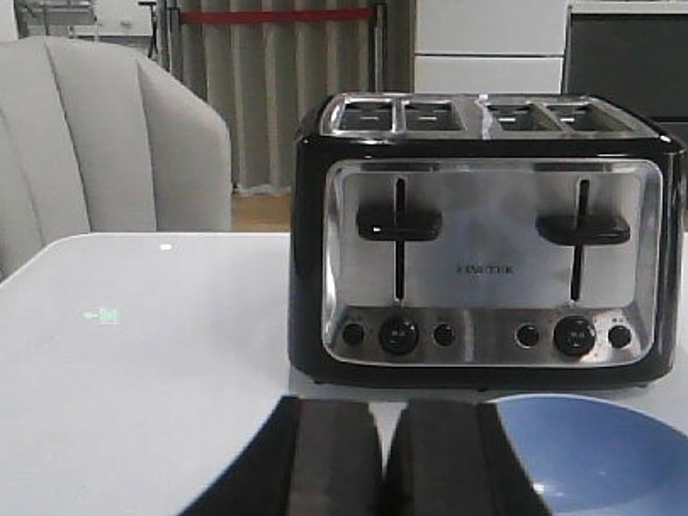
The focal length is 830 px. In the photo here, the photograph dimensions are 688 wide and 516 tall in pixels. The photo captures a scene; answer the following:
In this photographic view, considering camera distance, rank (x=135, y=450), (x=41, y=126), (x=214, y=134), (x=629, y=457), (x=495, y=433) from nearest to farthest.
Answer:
(x=495, y=433)
(x=629, y=457)
(x=135, y=450)
(x=41, y=126)
(x=214, y=134)

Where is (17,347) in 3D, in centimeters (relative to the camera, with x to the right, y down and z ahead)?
(-24.9, 6.9, 65.6)

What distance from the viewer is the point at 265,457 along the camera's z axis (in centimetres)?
9.8

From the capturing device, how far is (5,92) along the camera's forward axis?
1467 mm

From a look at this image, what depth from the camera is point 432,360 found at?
544 mm

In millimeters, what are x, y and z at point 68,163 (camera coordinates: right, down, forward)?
(-500, -171, 1558)

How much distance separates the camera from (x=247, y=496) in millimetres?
89

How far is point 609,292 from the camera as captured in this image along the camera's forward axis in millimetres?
536

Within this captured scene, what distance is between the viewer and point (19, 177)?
1460 mm

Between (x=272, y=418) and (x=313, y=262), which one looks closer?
(x=272, y=418)

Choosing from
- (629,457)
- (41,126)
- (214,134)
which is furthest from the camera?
(214,134)

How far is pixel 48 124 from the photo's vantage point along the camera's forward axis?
60.17 inches

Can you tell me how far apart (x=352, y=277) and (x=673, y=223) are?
0.208 m

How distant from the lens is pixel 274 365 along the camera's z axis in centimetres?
61.6

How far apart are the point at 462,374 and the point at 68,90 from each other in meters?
1.232

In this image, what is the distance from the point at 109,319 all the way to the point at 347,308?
9.88 inches

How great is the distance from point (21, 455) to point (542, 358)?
32.7 centimetres

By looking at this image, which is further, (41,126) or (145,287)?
(41,126)

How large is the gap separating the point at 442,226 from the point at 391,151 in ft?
0.189

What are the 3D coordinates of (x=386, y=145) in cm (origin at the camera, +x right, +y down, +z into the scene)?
(2.7, -7.1, 52.0)

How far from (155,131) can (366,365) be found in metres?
1.182

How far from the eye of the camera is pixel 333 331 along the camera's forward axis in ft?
1.809

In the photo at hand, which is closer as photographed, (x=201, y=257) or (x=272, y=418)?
(x=272, y=418)
